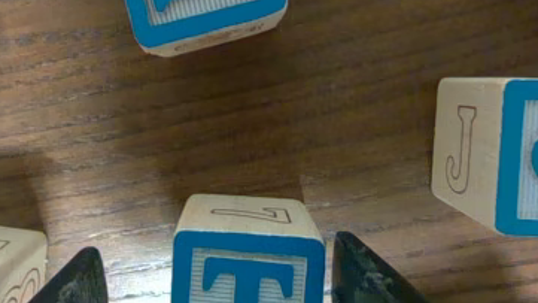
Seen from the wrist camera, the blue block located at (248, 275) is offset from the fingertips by 0.9cm right.
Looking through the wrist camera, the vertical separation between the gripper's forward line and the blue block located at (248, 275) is 0.2cm up.
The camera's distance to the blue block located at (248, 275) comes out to 9.4cm.
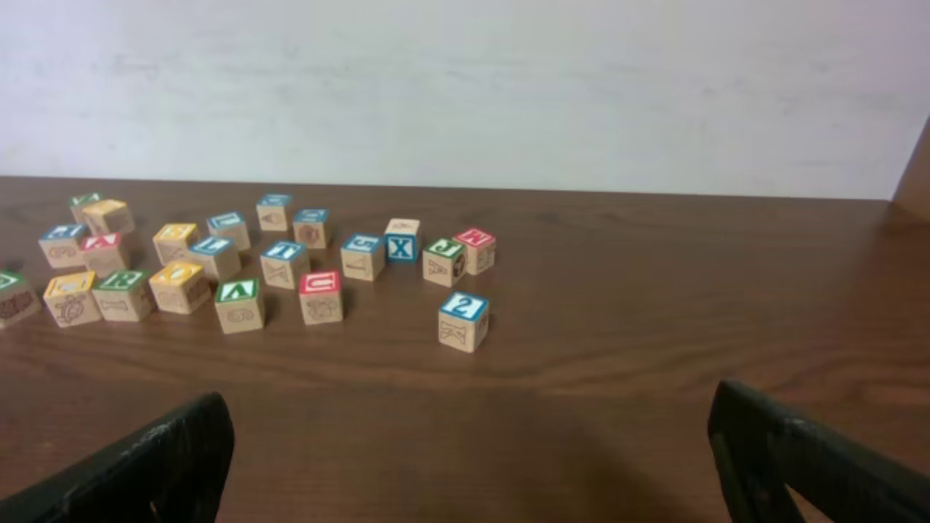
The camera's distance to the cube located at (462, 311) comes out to 34.5cm.
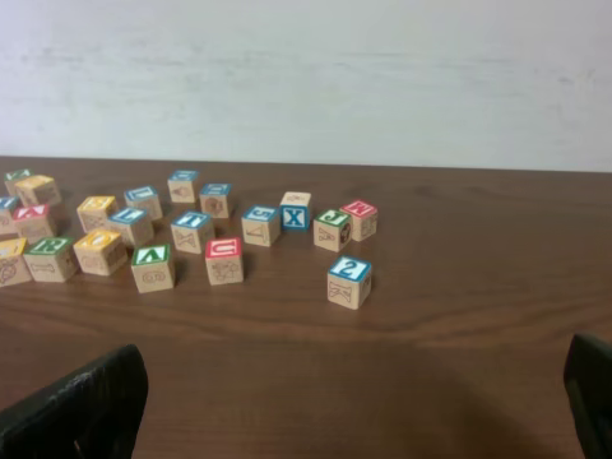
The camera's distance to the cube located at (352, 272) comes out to 34.6cm.
